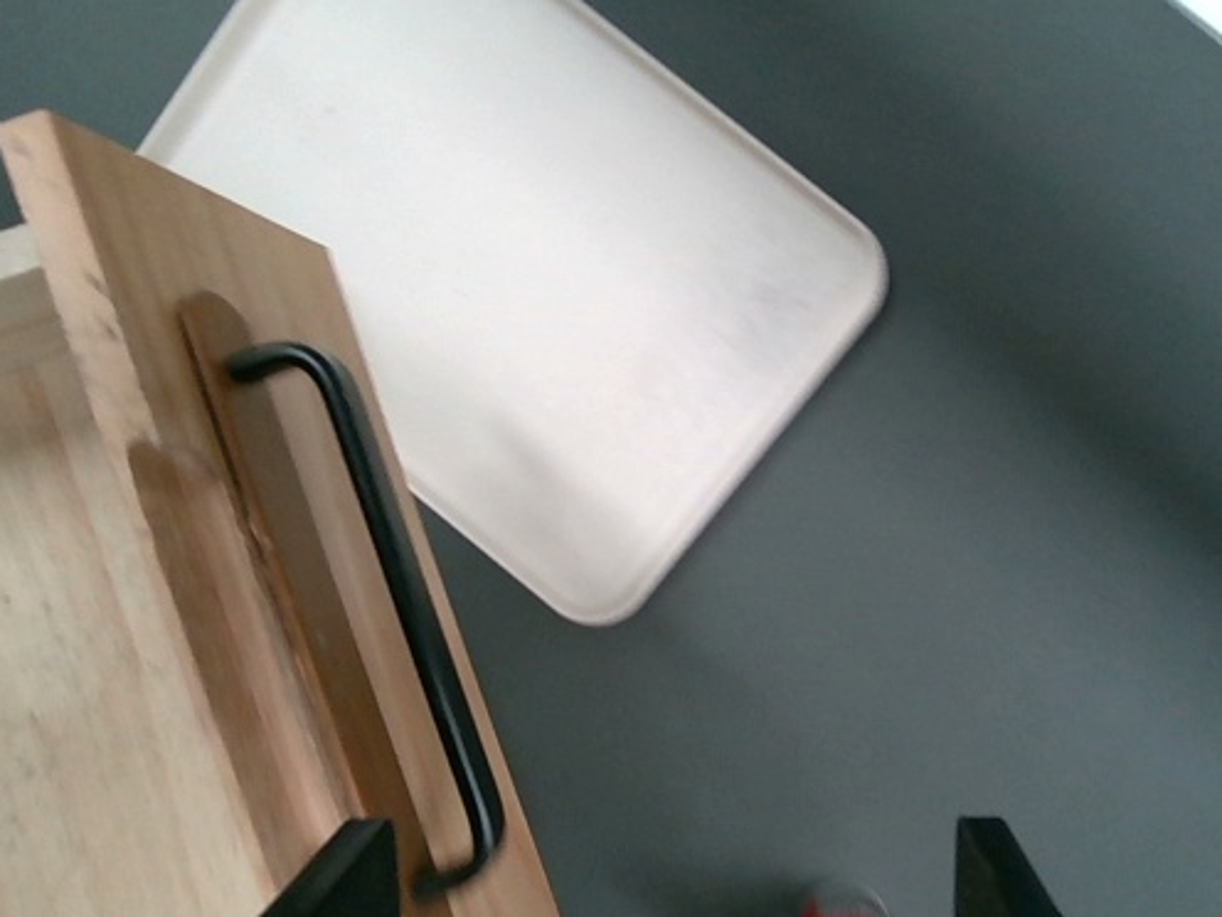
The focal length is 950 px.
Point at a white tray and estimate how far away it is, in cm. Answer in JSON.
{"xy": [602, 294], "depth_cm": 53.2}
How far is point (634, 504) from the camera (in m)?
0.539
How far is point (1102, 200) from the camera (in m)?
0.505
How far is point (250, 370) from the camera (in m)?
0.251
